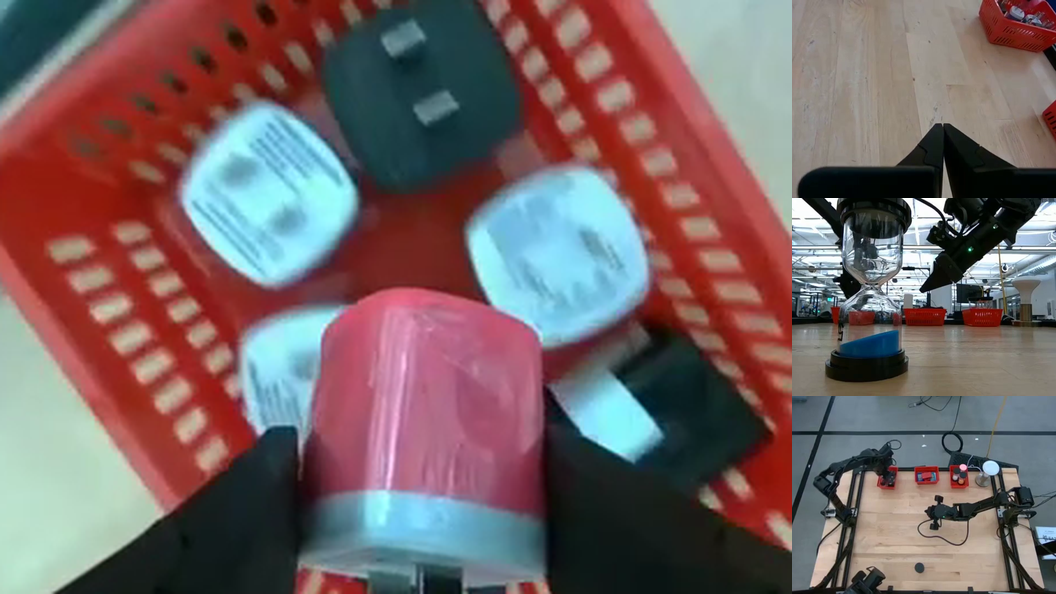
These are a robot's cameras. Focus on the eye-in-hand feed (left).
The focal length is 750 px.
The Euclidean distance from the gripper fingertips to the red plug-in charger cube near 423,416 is 0.9in.
